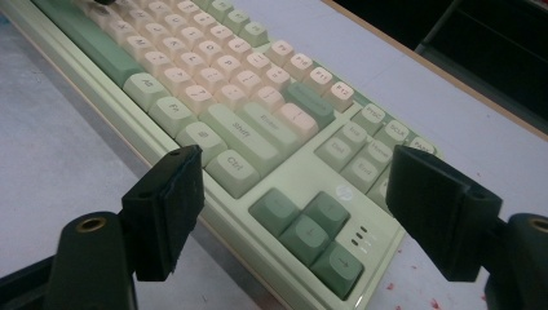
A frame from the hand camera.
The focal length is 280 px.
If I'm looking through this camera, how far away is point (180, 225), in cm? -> 7.7 cm.
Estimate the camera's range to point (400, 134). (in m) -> Roughly 0.184 m.
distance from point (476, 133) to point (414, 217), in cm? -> They're about 28.7 cm apart.
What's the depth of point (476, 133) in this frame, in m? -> That's 0.306 m.
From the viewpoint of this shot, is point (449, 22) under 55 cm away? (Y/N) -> N.
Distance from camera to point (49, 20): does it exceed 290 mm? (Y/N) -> N.
